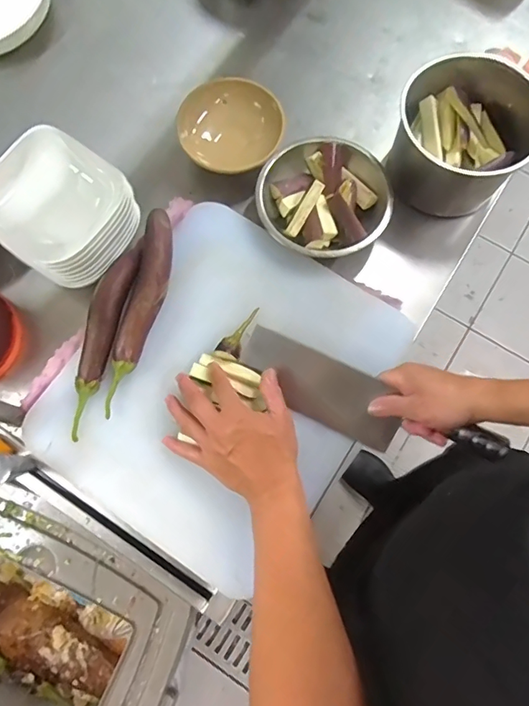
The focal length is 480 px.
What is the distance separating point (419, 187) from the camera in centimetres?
65.9

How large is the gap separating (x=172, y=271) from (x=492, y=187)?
0.44 meters

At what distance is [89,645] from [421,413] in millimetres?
763

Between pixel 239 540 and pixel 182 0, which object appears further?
pixel 182 0

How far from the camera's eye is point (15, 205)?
55.6 cm

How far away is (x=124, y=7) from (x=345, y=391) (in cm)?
74.8

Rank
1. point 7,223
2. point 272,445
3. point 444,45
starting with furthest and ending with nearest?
point 444,45
point 7,223
point 272,445

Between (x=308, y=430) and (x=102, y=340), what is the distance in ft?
0.89

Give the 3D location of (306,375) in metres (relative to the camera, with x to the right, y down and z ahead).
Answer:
(0.049, 0.027, 0.562)

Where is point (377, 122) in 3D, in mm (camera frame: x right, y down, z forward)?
(170, -346, 720)

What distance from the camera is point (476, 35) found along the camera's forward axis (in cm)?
75.7

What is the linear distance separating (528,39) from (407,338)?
1.861ft

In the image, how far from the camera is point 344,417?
562mm

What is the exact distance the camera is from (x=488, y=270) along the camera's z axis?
151.6cm

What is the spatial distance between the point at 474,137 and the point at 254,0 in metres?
0.43

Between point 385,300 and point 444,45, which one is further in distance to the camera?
point 444,45

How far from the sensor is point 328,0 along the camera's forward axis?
0.77 m

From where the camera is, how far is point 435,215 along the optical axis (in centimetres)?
67.7

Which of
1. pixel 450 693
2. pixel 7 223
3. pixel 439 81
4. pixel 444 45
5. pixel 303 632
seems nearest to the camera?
pixel 450 693

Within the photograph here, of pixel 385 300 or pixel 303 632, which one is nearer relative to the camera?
pixel 303 632

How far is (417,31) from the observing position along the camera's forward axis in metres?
0.77

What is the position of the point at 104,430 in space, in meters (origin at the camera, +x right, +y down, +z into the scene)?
(-0.190, 0.092, 0.568)

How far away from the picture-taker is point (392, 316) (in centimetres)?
61.8
